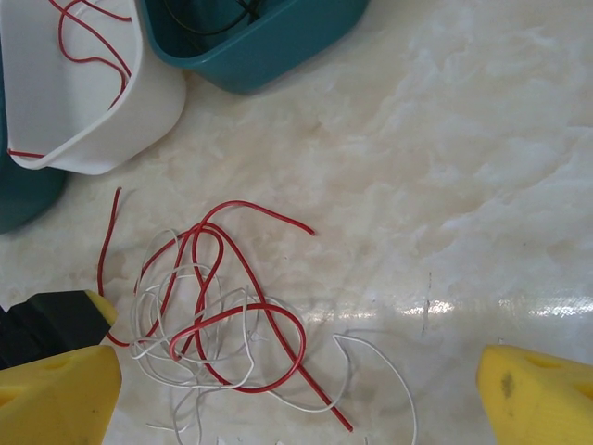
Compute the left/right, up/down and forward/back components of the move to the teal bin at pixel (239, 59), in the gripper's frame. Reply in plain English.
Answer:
Move 3.7 cm left, 6.7 cm up and 19.5 cm forward.
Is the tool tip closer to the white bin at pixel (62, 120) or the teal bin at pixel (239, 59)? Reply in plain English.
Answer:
The closer one is the teal bin.
